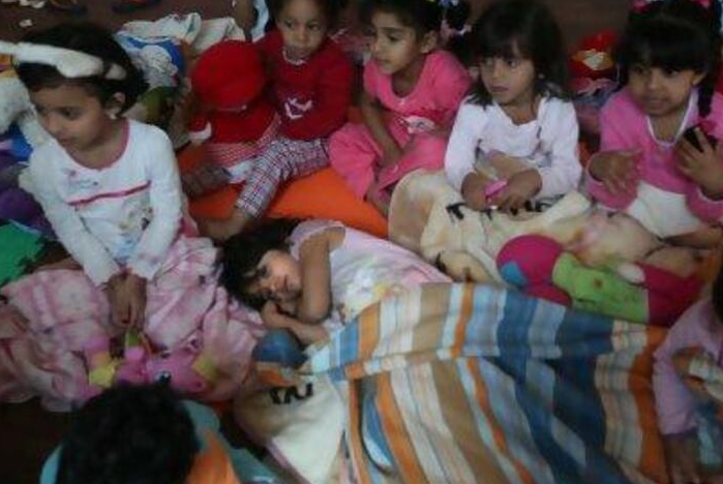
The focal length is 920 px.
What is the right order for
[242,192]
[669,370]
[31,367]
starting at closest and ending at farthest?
[669,370] < [31,367] < [242,192]

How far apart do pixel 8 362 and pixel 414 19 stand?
37.0 inches

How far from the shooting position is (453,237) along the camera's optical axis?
1644 mm

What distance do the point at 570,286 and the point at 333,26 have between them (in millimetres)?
796

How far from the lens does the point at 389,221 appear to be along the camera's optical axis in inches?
68.9

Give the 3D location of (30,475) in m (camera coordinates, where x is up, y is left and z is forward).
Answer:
(-0.37, 0.53, 1.47)

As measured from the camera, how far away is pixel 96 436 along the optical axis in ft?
3.39

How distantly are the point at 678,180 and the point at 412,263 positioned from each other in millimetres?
491

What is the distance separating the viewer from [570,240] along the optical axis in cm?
157

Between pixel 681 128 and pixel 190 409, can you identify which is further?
pixel 681 128

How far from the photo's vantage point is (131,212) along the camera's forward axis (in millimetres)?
1632

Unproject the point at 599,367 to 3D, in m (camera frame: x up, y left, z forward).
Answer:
(-0.19, -0.36, 1.40)

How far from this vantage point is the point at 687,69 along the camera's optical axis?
5.05 ft

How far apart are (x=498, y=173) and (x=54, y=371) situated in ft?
2.82

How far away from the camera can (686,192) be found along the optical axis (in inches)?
62.8

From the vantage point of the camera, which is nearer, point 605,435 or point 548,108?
point 605,435

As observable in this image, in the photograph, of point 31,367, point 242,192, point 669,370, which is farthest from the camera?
point 242,192

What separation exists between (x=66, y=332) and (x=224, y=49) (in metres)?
0.65

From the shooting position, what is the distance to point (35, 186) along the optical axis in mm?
1640

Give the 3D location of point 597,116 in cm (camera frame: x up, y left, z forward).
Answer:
(25, -48, 185)

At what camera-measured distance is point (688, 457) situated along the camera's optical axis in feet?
4.14

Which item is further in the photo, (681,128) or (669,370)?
(681,128)

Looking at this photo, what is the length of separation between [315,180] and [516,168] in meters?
0.44
